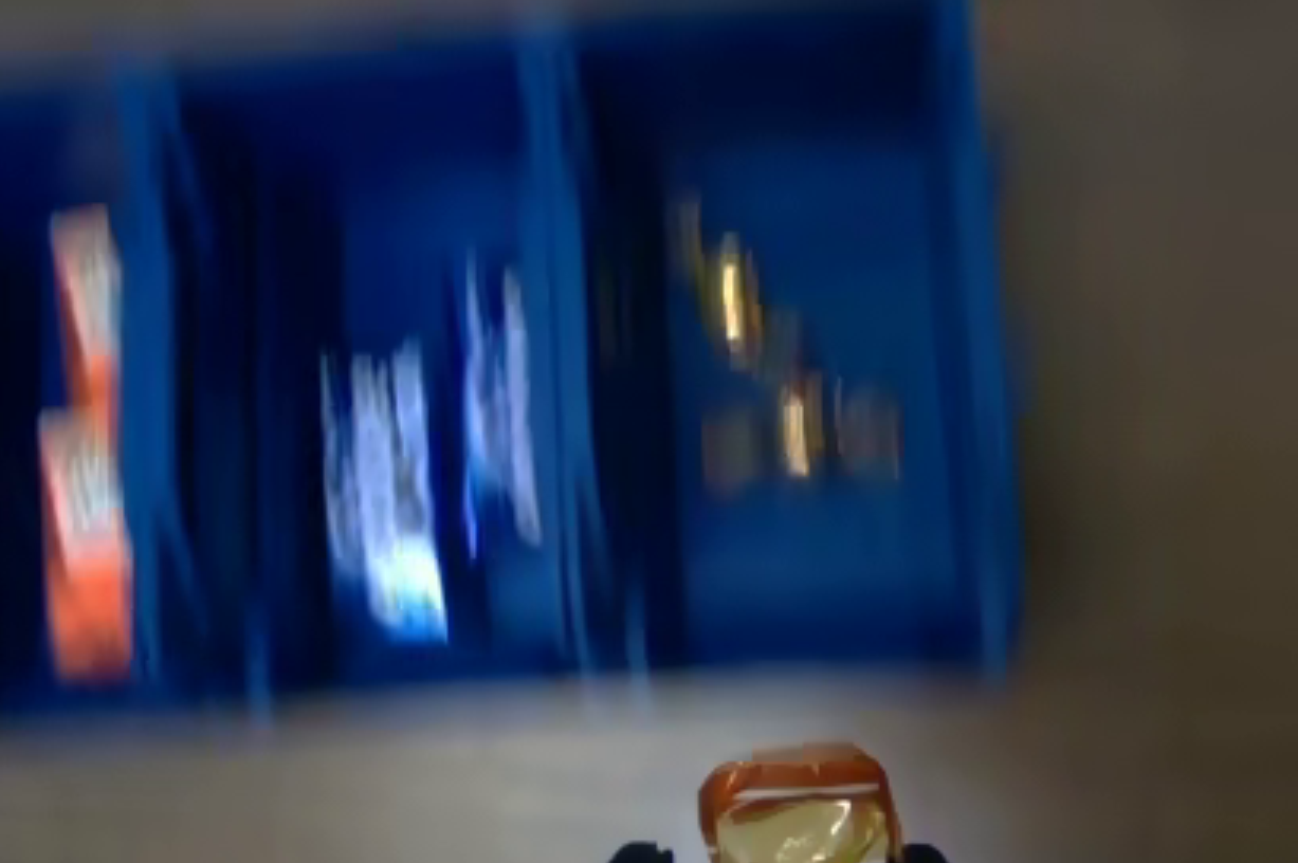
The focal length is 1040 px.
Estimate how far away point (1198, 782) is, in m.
0.280
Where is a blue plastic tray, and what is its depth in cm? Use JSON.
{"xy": [306, 176], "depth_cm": 29.4}
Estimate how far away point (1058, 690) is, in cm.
28.7
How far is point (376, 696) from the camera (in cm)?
28.3
